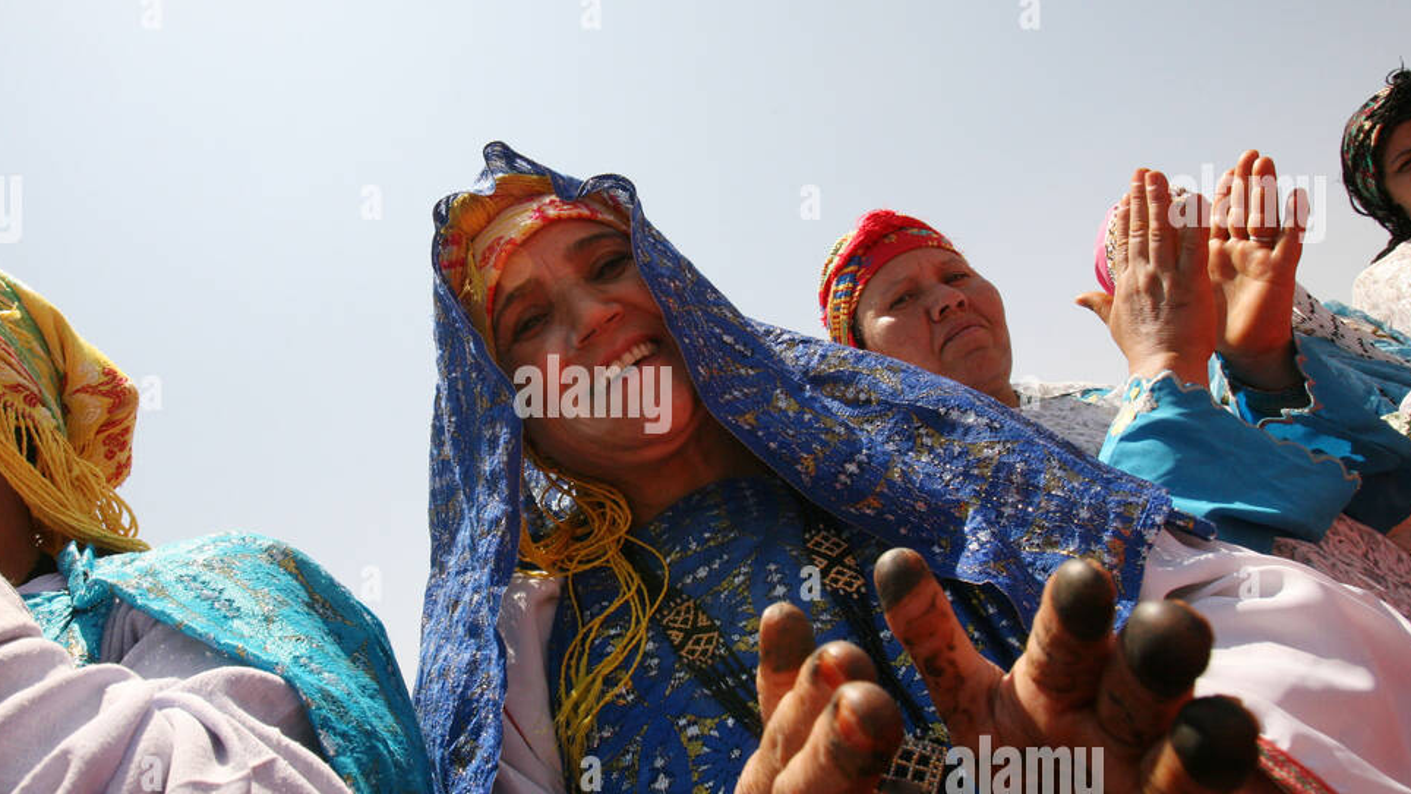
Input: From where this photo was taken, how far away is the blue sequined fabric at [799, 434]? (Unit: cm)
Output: Approx. 78.1 cm.
